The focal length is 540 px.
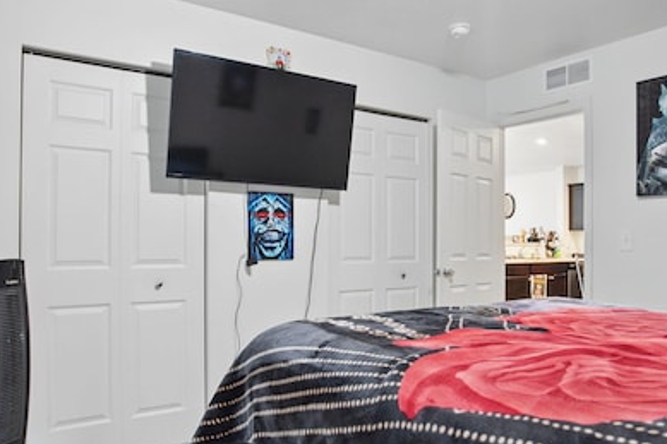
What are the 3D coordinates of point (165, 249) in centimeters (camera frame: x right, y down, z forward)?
(-94, 16, 307)

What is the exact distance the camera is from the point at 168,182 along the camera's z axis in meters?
3.10

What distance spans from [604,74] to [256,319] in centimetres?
284

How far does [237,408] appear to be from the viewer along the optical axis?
1.47 m

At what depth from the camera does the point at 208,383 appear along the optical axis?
3.16m

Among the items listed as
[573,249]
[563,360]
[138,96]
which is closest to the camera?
[563,360]

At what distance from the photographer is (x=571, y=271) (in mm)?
7139

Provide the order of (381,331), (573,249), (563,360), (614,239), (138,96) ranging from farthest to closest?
(573,249)
(614,239)
(138,96)
(381,331)
(563,360)

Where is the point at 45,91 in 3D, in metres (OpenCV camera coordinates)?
(-1.43, -0.64, 2.77)

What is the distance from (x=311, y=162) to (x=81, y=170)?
4.25ft

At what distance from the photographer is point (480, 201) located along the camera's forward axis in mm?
4310

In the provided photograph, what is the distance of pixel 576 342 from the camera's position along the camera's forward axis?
1282mm

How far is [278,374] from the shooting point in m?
1.31

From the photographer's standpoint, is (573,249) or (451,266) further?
(573,249)

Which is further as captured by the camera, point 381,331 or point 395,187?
point 395,187

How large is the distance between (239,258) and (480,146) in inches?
85.4

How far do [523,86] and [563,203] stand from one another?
13.6ft

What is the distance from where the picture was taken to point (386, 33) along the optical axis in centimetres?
354

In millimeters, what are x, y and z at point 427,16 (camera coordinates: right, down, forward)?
(562, -1216, 3258)

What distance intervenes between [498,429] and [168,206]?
262cm

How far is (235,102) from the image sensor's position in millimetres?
3092

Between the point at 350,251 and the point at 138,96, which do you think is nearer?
the point at 138,96

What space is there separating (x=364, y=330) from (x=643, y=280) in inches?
107
